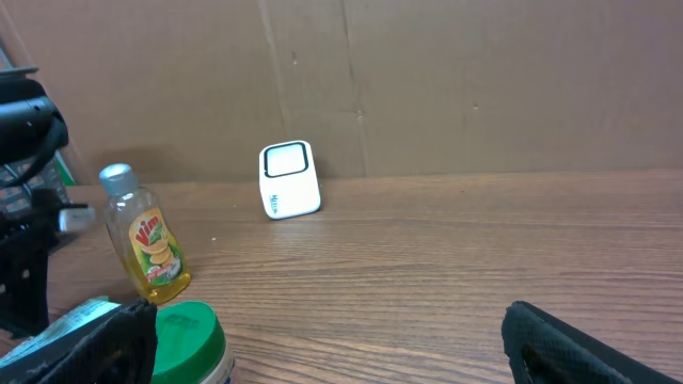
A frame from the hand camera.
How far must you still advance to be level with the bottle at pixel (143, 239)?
about 24.9 cm
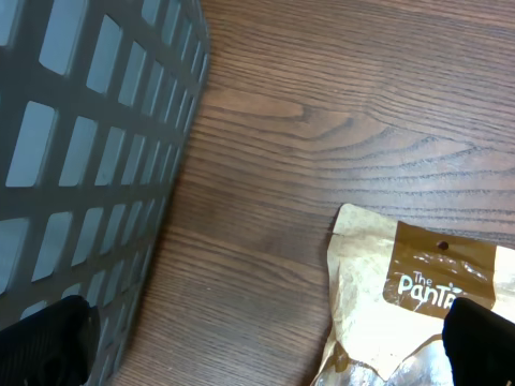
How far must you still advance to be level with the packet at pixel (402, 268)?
about 12.3 cm
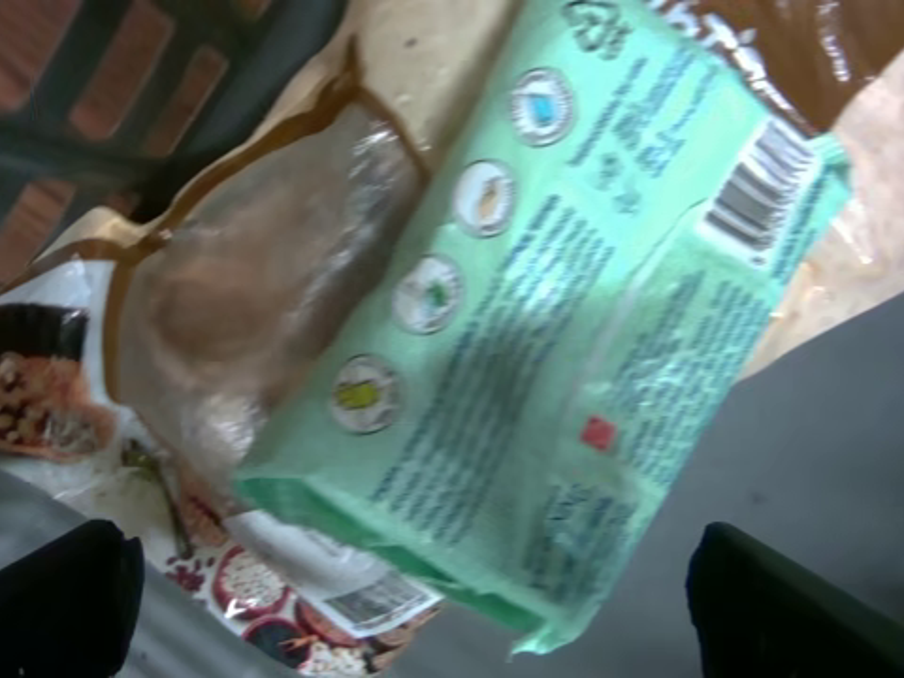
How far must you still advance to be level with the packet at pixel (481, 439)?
about 1.6 cm
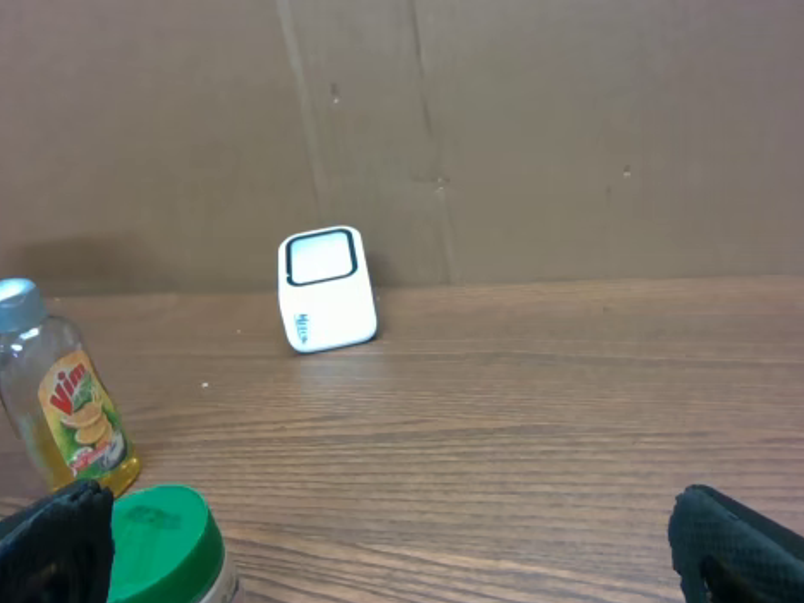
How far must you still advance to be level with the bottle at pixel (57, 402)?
about 23.3 cm
